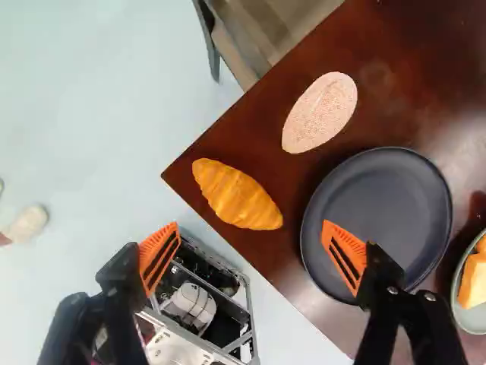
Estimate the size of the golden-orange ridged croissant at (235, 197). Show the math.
Physical span ≈ 12.8 cm
Edge pixels: (198, 160), (267, 229)
Span in pixels = √((267 - 198)² + (229 - 160)²) = 98 px
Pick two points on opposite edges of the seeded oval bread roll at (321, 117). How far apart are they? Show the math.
Physical span ≈ 5.8 cm
Edge pixels: (300, 96), (336, 132)
Span in pixels = √((336 - 300)² + (132 - 96)²) = 51 px
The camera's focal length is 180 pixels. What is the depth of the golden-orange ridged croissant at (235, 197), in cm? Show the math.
Depth = focal length · physical span / span in pixels = 180 · 12.8 / 98 = 23.5 cm
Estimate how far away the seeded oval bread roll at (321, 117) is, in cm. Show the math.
Depth = focal length · physical span / span in pixels = 180 · 5.8 / 51 = 20.5 cm
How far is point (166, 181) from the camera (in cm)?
25.2
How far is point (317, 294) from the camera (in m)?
0.302
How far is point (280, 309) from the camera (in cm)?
120.0
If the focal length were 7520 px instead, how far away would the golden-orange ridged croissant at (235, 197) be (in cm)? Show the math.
Depth = focal length · physical span / span in pixels = 7520 · 12.8 / 98 = 982.2 cm
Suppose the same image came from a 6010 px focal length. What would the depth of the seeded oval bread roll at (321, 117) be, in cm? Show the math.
Depth = focal length · physical span / span in pixels = 6010 · 5.8 / 51 = 683.5 cm
